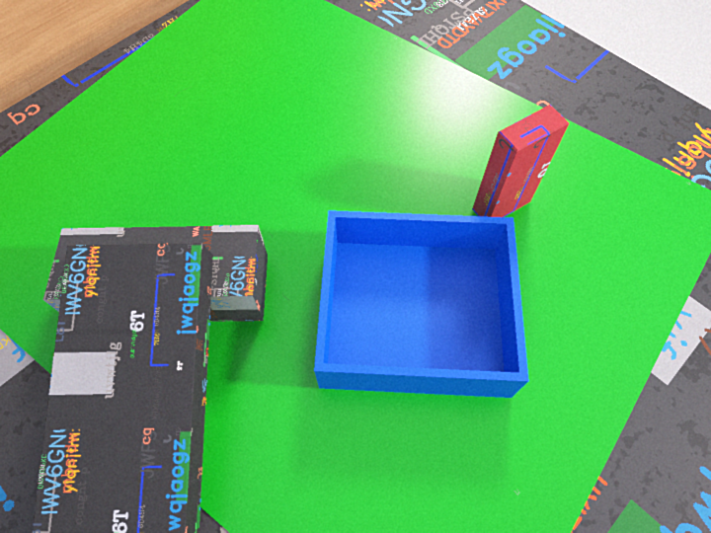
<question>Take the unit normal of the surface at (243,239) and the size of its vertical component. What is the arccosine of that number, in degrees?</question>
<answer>0 deg</answer>
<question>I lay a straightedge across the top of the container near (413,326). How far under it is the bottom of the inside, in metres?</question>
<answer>0.032 metres</answer>
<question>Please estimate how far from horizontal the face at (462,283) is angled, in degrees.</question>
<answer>0 deg</answer>
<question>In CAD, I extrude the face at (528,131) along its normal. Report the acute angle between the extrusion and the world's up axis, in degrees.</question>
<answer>0 deg</answer>
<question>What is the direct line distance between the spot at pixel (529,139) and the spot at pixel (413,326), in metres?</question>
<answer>0.126 metres</answer>
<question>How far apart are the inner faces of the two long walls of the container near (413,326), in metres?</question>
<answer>0.091 metres</answer>
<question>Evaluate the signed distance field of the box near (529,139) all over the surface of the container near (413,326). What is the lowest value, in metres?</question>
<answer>0.015 metres</answer>
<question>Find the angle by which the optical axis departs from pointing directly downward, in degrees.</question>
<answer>27 deg</answer>
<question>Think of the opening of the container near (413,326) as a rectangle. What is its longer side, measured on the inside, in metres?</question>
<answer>0.103 metres</answer>
